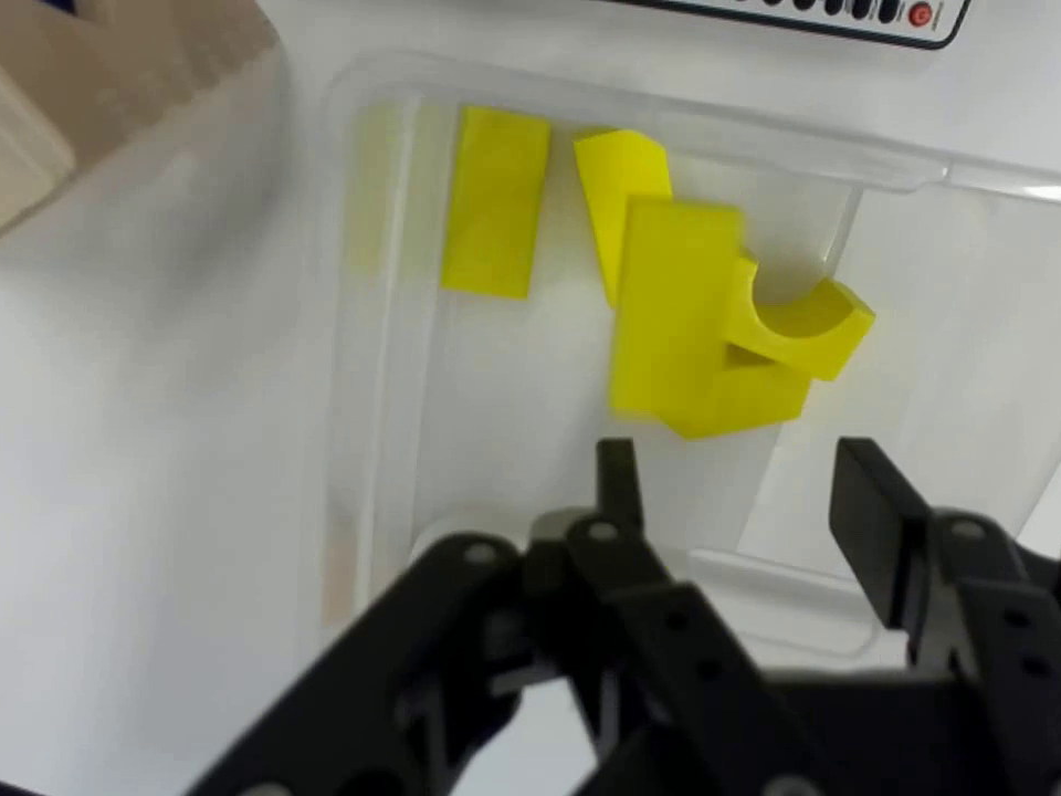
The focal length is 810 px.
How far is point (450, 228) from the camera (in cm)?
26.6
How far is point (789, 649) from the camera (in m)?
0.375
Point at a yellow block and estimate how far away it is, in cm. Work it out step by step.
Position in the image: (504, 139)
Endpoints: (482, 293), (508, 112)
Size in the image = √((508 - 482)² + (293 - 112)²) = 183 px
Real size ≈ 5.9 cm
Distance from the camera = focal length × real size / size in the image = 810 × 5.9 / 183 = 26.1 cm
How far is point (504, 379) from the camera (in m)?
0.316
